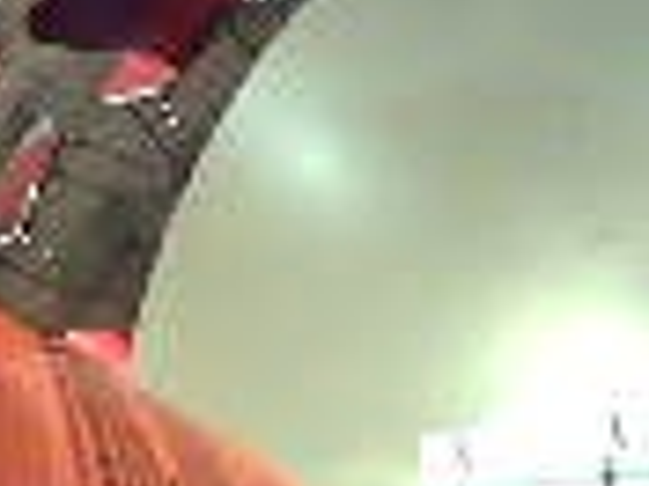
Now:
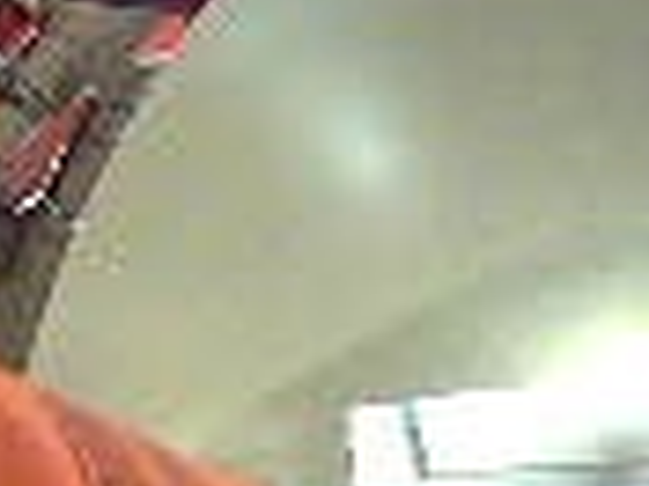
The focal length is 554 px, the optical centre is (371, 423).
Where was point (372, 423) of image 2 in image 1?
[432, 450]
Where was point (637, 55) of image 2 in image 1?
[586, 197]
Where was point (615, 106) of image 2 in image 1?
[571, 238]
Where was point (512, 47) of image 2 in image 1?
[501, 186]
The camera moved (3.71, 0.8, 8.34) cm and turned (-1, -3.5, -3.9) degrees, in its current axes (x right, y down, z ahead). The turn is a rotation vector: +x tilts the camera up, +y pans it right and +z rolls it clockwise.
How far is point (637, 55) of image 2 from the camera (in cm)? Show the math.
Same point in image 1: (586, 197)
Lens distortion: too large to triangulate
Depth: about 12.4 cm
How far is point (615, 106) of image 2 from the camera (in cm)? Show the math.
Same point in image 1: (571, 238)
Lens distortion: too large to triangulate
Depth: about 12.3 cm
